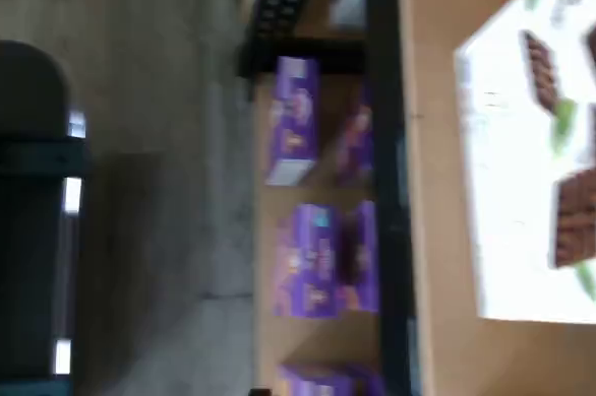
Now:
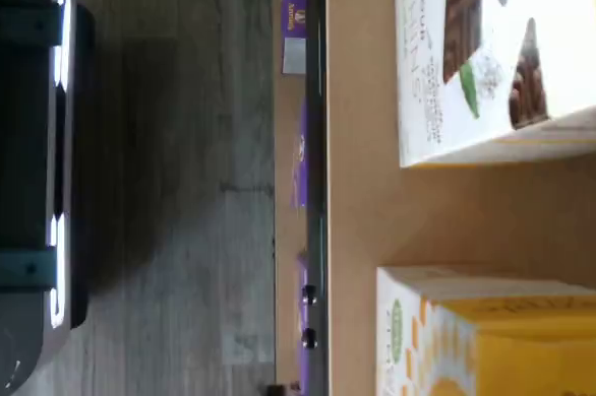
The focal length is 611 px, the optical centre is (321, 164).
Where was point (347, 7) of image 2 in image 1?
[432, 186]
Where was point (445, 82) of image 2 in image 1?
[556, 268]
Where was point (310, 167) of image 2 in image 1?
[386, 309]
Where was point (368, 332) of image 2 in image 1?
out of view
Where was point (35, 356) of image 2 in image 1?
out of view
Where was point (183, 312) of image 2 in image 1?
out of view
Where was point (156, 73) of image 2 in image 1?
[138, 185]
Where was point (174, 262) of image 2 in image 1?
[153, 375]
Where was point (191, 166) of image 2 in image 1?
[172, 275]
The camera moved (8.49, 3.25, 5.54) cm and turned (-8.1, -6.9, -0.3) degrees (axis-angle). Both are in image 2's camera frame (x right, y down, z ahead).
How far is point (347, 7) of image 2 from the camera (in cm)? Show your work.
In image 1: (432, 186)
Lens distortion: small
With the camera's turn undone = (432, 186) rotated by (8.1, 6.9, 0.3) degrees = (511, 99)
Parallax in x = 511 − 347 = 164 px
Pixels from centre = 511 − 321 = 190 px
Depth = (focal length × move right − pixels from centre × move ahead) ÷ parallax = (611 × 8.49 − 190 × 5.54) ÷ 164 = (5187.39 − 1052.6) ÷ 164 = 4134.79 ÷ 164 = 25.2 cm
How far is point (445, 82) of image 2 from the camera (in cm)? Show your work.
In image 1: (556, 268)
Lens distortion: small
With the camera's turn undone = (556, 268) rotated by (8.1, 6.9, 0.3) degrees = (641, 185)
Parallax in x = 641 − 445 = 196 px
Pixels from centre = 641 − 321 = 320 px
Depth = (focal length × move right − pixels from centre × move ahead) ÷ parallax = (611 × 8.49 − 320 × 5.54) ÷ 196 = (5187.39 − 1772.8) ÷ 196 = 3414.59 ÷ 196 = 17.4 cm
